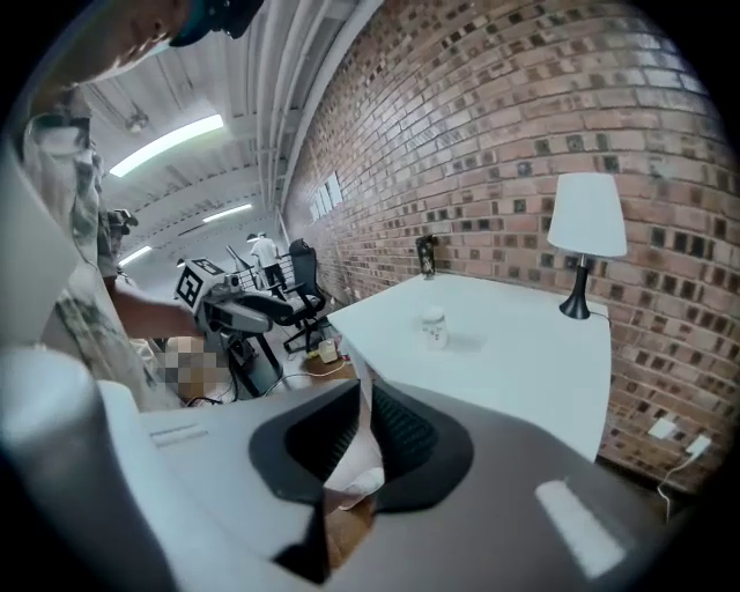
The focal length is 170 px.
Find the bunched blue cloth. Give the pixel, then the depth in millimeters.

I'd need a view that shows the bunched blue cloth, and this one doesn't.

Give the pixel coordinates of the cup.

x=435, y=326

Does the gap between the lens and the point at x=518, y=263 exceed 400 millimeters? (yes/no)

yes

